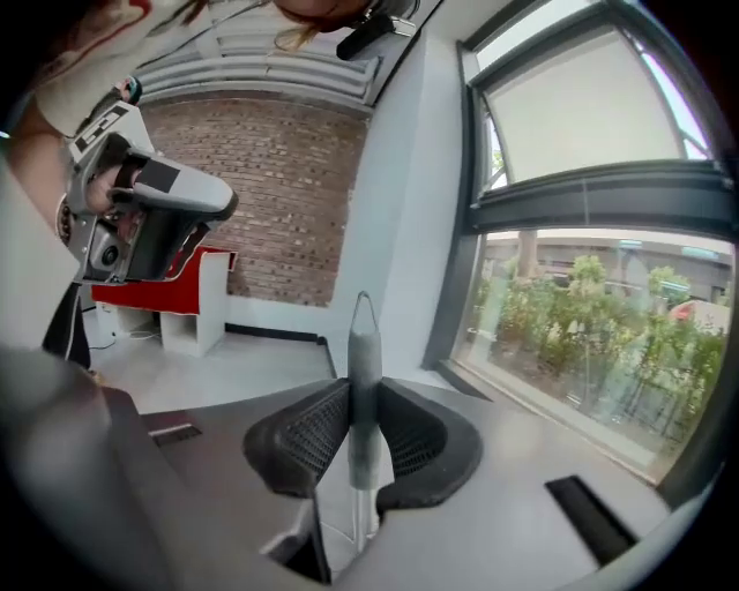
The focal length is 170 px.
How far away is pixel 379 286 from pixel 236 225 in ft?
4.803

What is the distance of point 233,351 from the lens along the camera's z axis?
1.075m

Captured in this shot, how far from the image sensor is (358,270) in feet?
3.068

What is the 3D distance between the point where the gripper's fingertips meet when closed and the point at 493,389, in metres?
0.610

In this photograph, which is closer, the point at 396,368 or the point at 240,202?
the point at 396,368

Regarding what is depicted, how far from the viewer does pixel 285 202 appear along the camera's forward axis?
4.553ft

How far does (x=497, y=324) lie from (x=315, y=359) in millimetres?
1228

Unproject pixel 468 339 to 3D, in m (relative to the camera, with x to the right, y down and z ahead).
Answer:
(0.420, 0.213, 0.652)

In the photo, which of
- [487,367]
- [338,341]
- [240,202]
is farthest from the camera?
[240,202]

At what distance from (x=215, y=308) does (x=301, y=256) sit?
84.5cm

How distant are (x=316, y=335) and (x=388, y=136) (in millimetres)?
1655

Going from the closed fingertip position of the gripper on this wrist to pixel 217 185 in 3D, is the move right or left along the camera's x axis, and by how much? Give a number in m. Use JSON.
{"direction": "left", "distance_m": 0.099}

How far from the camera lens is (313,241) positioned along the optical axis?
1524 mm

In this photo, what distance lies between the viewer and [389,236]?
0.616 metres

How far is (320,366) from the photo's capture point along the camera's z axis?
3.938ft

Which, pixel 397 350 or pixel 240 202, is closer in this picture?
pixel 397 350

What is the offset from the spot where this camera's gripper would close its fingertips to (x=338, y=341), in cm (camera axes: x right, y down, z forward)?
(-17.7, 28.8, 99.5)

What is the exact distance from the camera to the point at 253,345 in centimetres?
124.1

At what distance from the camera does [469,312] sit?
667 mm

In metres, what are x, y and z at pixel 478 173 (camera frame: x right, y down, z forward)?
(0.449, -0.465, 0.557)

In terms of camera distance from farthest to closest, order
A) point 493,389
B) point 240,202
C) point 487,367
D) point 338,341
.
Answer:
point 240,202 → point 338,341 → point 487,367 → point 493,389

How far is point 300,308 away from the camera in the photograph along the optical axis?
1553 mm

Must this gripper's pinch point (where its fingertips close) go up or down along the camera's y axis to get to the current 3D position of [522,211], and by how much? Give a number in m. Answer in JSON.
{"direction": "up", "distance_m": 0.285}

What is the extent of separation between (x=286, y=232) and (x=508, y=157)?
5.396ft

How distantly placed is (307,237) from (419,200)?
1190mm

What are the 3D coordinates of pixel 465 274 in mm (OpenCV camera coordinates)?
(394, -59, 642)

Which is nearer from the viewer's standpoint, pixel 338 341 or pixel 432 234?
pixel 432 234
